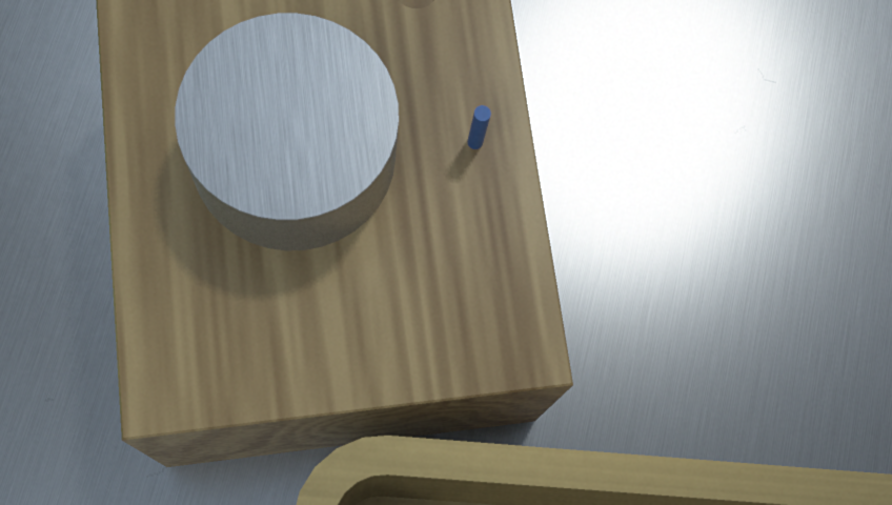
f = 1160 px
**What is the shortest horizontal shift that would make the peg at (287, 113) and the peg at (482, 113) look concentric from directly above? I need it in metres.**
~0.046 m

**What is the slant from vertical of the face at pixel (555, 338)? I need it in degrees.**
~90°

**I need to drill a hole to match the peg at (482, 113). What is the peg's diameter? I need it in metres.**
~0.004 m

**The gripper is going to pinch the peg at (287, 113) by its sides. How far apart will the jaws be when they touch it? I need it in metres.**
~0.051 m

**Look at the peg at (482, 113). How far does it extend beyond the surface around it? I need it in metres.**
~0.019 m

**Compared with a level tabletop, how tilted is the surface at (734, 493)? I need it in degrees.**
~0°

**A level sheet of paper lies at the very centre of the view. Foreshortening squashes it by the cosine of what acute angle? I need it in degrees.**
~16°

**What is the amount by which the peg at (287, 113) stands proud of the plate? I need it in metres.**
~0.026 m

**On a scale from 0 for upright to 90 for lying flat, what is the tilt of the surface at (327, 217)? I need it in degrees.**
~1°

